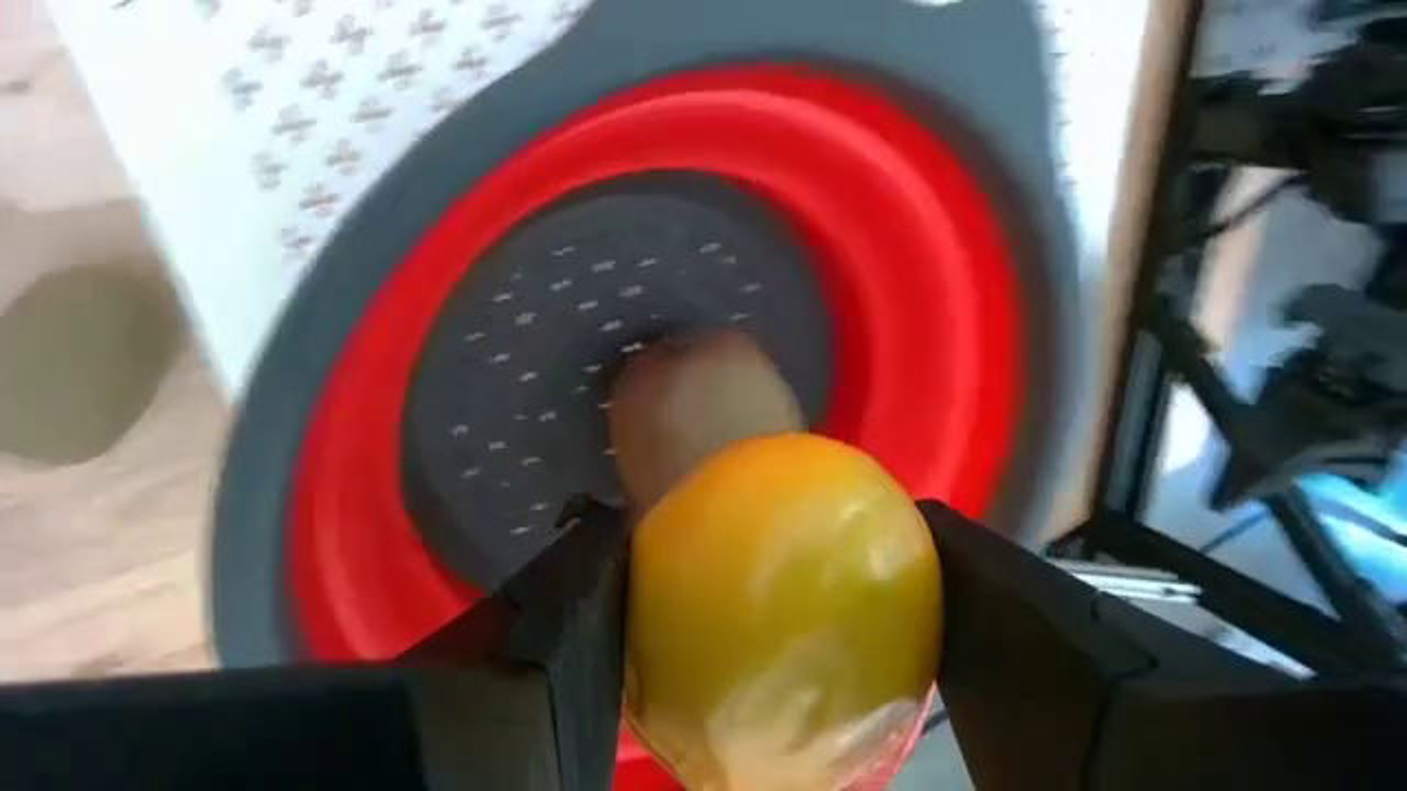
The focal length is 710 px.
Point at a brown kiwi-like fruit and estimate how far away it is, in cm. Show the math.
Pixel: (700, 394)
Edge pixels: (615, 445), (773, 363)
Size in pixels = sqrt((773 - 615)^2 + (445 - 363)^2) = 178 px
True size ≈ 4.7 cm
Depth = focal length * true size / size in pixels = 710 * 4.7 / 178 = 18.7 cm
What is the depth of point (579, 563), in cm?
8.1
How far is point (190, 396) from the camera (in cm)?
27.7
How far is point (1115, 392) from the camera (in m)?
0.617
